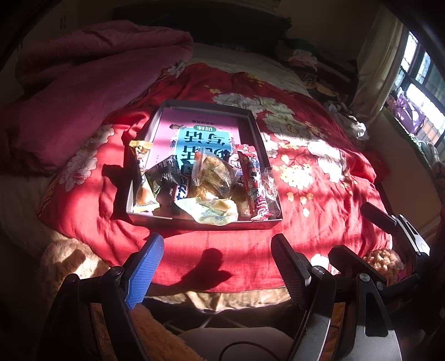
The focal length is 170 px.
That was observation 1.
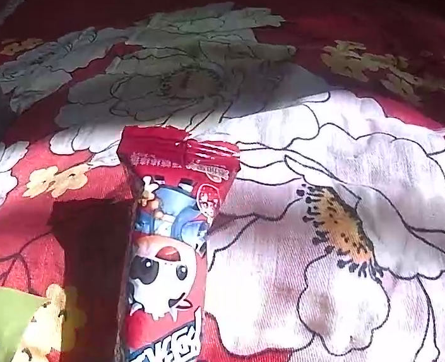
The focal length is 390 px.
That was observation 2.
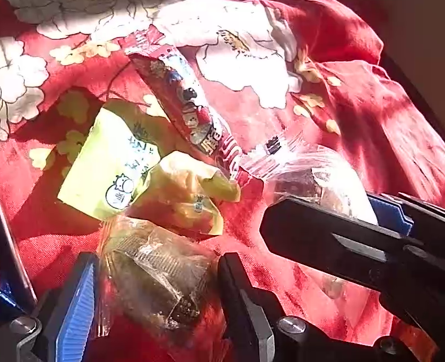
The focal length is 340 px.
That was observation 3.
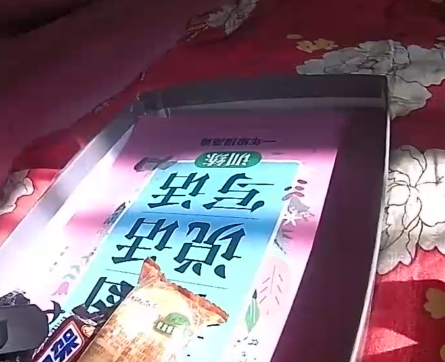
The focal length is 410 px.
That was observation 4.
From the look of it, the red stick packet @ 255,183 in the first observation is 0.238 metres from the camera.
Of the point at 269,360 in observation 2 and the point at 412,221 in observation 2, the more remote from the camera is the point at 412,221 in observation 2.
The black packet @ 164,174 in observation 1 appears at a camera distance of 0.236 metres.
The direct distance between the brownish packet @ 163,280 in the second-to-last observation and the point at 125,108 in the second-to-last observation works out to 0.116 metres.
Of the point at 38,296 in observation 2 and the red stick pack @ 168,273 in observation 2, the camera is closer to the red stick pack @ 168,273 in observation 2.
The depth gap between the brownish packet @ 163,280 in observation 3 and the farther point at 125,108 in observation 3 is 0.078 metres.
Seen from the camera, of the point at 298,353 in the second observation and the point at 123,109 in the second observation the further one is the point at 123,109 in the second observation.
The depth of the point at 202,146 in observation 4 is 0.322 metres.
